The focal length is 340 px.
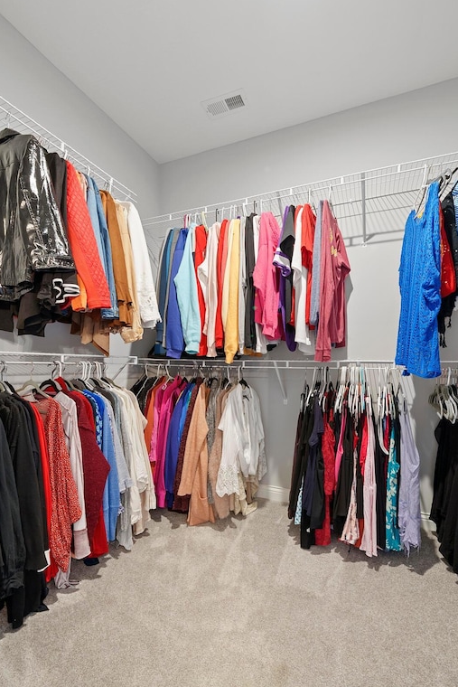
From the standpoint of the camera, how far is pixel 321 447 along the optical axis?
6.58 feet

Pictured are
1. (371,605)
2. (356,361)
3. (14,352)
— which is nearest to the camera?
(371,605)

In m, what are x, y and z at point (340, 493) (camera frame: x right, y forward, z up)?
(0.66, 1.92, -0.89)

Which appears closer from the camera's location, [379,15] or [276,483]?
[379,15]

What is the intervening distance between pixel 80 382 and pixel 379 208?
2351mm

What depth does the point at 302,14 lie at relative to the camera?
6.51ft

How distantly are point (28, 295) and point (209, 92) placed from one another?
1.96m

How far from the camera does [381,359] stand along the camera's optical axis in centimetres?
240

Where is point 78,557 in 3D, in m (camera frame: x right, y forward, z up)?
(-0.77, 1.72, -1.11)

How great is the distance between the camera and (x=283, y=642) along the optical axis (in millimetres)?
1328

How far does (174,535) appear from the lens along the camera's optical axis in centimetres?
218

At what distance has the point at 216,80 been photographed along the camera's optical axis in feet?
8.05

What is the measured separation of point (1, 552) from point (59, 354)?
38.6 inches

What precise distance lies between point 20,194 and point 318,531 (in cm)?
234

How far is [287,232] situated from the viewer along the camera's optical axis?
2.16m

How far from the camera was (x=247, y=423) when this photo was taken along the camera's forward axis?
2410 mm

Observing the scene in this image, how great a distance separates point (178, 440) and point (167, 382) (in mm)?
473

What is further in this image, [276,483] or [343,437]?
[276,483]

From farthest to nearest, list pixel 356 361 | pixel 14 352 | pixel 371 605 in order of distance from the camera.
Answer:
pixel 356 361
pixel 14 352
pixel 371 605

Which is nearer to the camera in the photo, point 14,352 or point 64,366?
point 14,352

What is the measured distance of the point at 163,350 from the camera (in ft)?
8.59

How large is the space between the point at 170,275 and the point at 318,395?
133cm

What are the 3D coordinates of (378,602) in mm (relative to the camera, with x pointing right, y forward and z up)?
(736, 1535, -1272)
